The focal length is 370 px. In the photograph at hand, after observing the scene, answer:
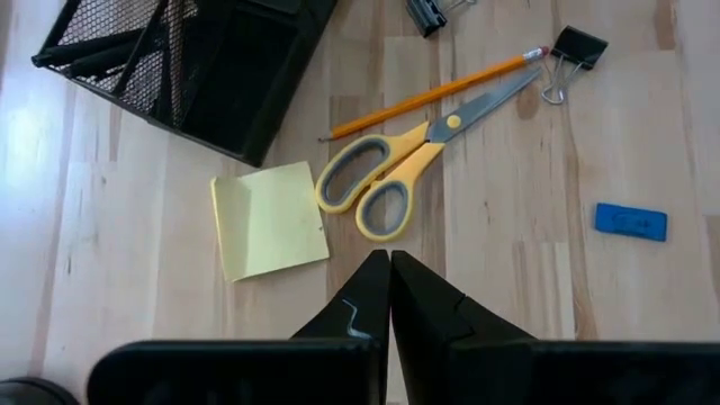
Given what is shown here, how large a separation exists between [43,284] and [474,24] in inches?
15.80

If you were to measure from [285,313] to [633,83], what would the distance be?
31.1 centimetres

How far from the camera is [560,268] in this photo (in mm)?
257

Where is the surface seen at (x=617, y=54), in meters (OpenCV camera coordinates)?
(0.193, -0.115, 0.273)

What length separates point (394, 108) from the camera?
0.279 m

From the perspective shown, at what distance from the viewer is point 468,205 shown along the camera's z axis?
0.880 ft

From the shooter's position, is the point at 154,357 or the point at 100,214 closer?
the point at 154,357

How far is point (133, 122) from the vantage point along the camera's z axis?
30.1 centimetres

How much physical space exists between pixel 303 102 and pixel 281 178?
0.064 meters

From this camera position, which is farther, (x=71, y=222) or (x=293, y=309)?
(x=71, y=222)

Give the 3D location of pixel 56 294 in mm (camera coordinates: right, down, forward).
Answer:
(-243, 70, 287)

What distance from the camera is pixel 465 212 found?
26.8 centimetres

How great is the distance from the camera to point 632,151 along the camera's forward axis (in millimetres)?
263

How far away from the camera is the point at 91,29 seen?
215 millimetres

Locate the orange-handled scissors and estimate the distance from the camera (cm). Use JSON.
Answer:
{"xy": [394, 169], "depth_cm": 27.1}

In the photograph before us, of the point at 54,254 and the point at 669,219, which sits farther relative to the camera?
the point at 54,254

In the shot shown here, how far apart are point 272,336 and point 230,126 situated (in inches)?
6.20

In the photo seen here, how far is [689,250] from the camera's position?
0.250 m
